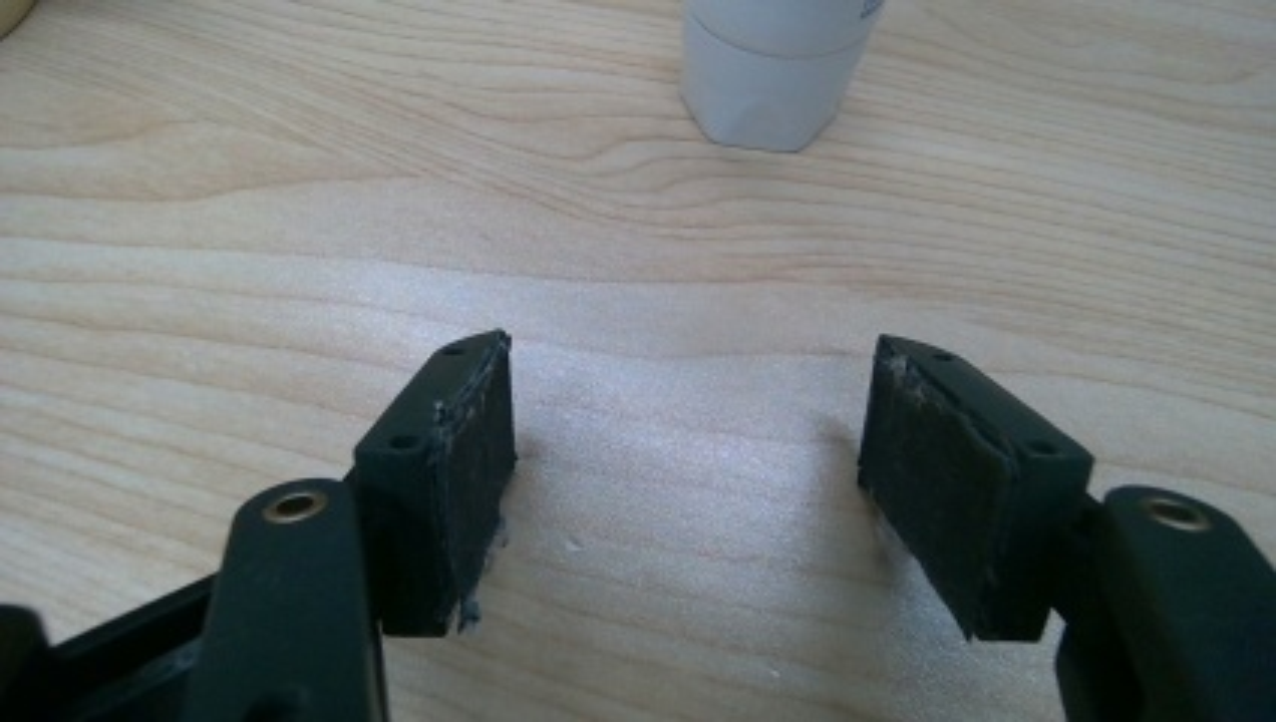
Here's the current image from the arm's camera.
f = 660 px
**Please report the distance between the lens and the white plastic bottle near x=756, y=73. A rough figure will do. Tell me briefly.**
About 5 inches from the camera.

